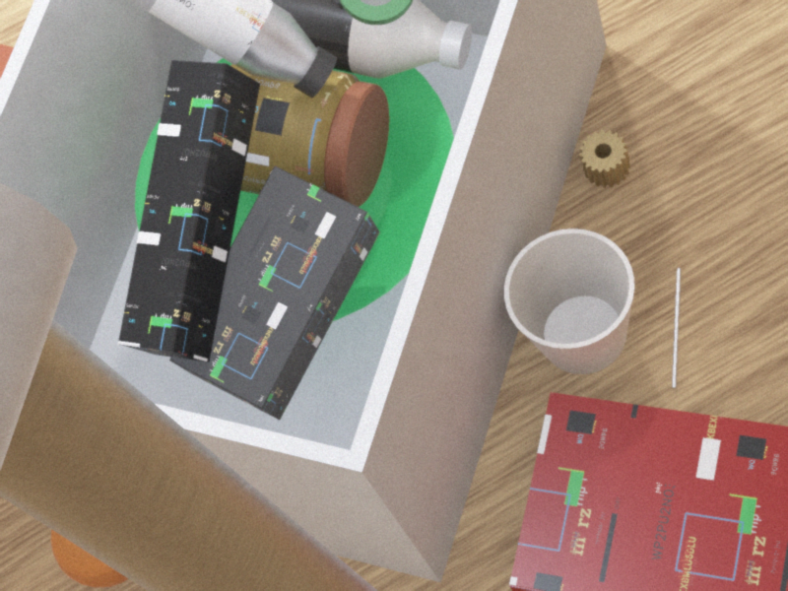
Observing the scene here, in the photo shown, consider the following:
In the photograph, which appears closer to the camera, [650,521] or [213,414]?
[650,521]

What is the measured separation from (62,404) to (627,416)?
699mm

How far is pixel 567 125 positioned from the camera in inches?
49.76

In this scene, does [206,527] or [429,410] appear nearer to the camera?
[206,527]

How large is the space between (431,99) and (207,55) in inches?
8.60

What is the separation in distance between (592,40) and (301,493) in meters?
0.397

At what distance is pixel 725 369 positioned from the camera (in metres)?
1.207

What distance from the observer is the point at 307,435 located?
124.7cm

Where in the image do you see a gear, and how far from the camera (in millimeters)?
(605,159), 1260 millimeters

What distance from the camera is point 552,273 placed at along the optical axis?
1.217m

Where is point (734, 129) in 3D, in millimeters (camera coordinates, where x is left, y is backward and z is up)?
(-231, -1275, 113)

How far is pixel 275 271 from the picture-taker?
113.3 cm

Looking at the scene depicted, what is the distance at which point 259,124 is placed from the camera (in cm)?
119.0

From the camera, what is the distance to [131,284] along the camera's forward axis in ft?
3.632

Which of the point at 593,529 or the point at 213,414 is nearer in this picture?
the point at 593,529

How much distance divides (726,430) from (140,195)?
1.377ft

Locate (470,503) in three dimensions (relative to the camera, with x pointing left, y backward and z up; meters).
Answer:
(-0.049, -1.207, -0.134)

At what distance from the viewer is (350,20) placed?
1.213 m
